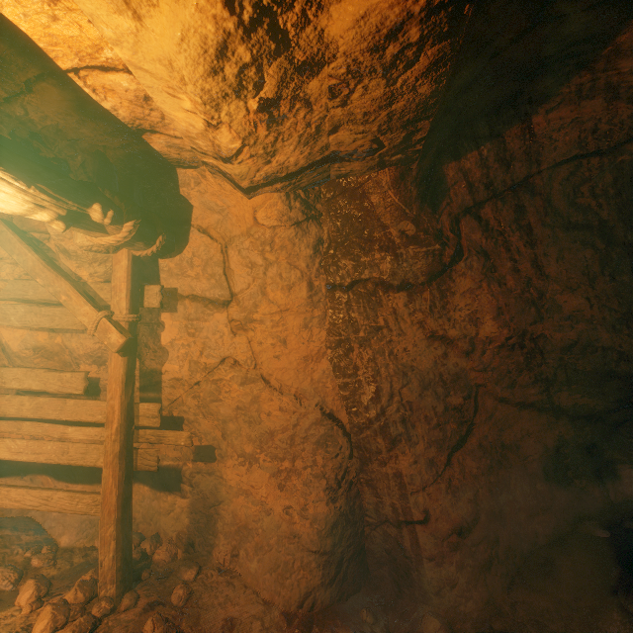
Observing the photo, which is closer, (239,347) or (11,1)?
(11,1)

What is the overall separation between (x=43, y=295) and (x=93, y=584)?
3.13 meters

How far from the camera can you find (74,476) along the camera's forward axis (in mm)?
4137

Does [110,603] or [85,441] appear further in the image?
[85,441]

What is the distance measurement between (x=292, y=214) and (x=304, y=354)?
154 cm

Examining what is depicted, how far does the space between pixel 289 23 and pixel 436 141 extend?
77.6 inches

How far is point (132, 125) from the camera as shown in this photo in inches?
97.0

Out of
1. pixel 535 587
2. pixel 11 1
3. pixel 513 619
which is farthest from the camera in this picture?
pixel 535 587

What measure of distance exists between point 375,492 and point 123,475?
106 inches

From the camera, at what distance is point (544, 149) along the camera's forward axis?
3.08 metres

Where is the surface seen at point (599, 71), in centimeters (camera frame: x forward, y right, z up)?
(248, 222, 192)

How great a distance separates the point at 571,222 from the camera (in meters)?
3.27

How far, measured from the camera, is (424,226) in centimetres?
326

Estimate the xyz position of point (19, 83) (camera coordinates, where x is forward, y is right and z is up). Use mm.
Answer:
(1953, -1834, 1437)

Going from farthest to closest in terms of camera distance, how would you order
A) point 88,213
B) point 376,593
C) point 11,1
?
point 376,593 → point 88,213 → point 11,1

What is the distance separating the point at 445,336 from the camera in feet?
11.4

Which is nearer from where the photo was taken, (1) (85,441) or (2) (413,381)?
(2) (413,381)

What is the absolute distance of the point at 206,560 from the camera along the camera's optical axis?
378 centimetres

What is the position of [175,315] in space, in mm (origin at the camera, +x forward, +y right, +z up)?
(3809, -1696, 18)

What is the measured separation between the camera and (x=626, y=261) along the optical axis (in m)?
3.21

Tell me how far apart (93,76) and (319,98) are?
4.58 ft

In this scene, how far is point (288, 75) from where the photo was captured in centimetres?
175

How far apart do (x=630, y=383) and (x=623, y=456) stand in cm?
109
